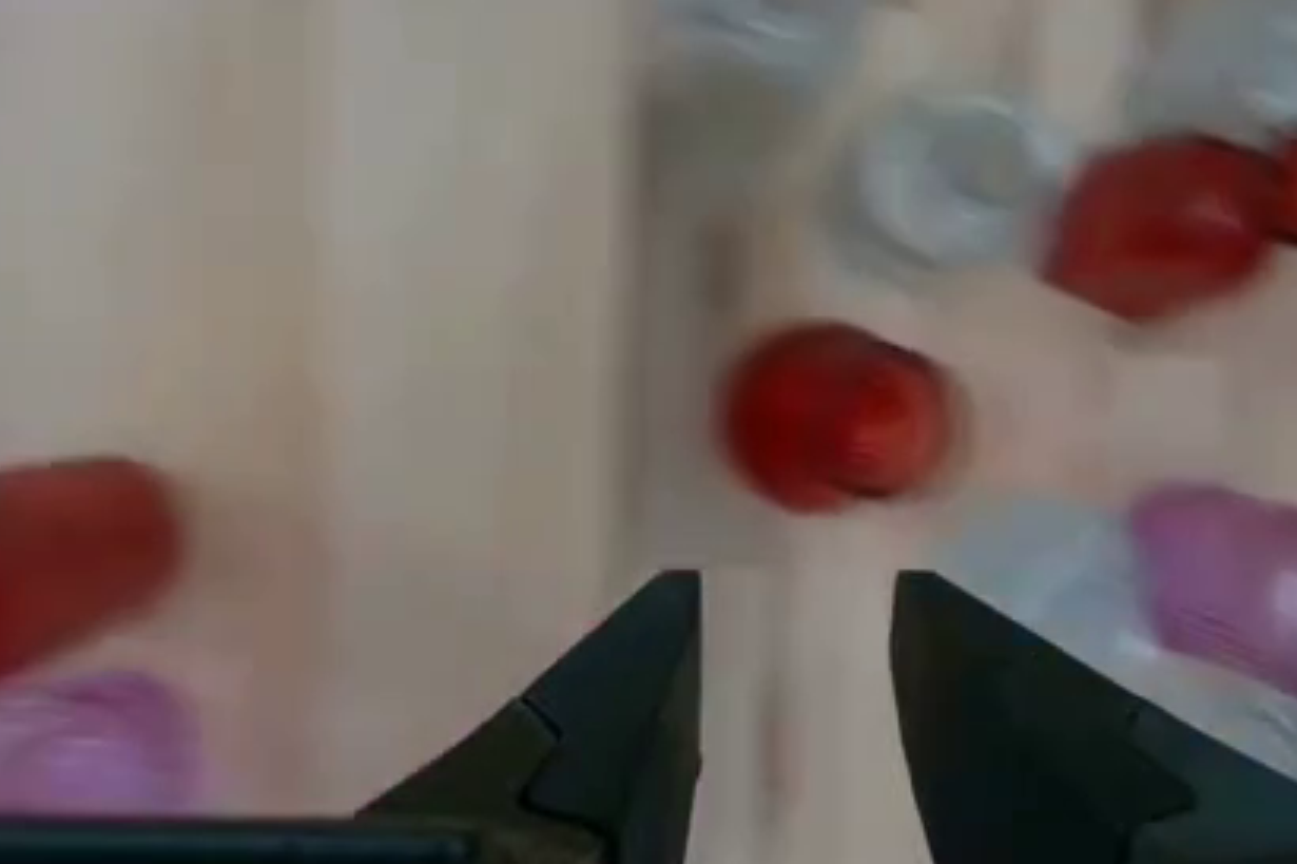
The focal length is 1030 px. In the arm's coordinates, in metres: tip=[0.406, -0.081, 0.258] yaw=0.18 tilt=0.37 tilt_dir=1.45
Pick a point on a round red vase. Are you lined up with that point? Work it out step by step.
Round red vase: at (1168, 213)
Where the gripper would land: (663, 491)
Gap right in the image ≈ 0.157 m
Gap up in the image ≈ 0.091 m
Image right, in the arm's axes = (cos(yaw), sin(yaw)) = (cos(0.18), sin(0.18)) = (0.984, 0.179)
Image up, in the arm's axes = (-sin(yaw), cos(yaw)) = (-0.179, 0.984)
Move = gap right × image right + gap up × image up = 0.157 × (0.984, 0.179) + 0.091 × (-0.179, 0.984) = (0.138, 0.118) m
Goal = tip + move = (0.406, -0.081) + (0.138, 0.118) = (0.544, 0.037) m
Length of the move = √(0.138² + 0.118²) = 0.182 m
Lined up (within 0.02 m)? 0.182 ≥ 0.02, so no
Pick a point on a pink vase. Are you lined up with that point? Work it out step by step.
Pink vase: at (1289, 593)
Where the gripper would land: (663, 491)
Gap right in the image ≈ 0.187 m
Gap up in the image ≈ -0.028 m
Image right, in the arm's axes = (cos(yaw), sin(yaw)) = (cos(0.18), sin(0.18)) = (0.984, 0.179)
Image up, in the arm's axes = (-sin(yaw), cos(yaw)) = (-0.179, 0.984)
Move = gap right × image right + gap up × image up = 0.187 × (0.984, 0.179) + (-0.028) × (-0.179, 0.984) = (0.189, 0.006) m
Goal = tip + move = (0.406, -0.081) + (0.189, 0.006) = (0.595, -0.075) m
Length of the move = √(0.189² + 0.006²) = 0.189 m
Lined up (within 0.02 m)? 0.189 ≥ 0.02, so no
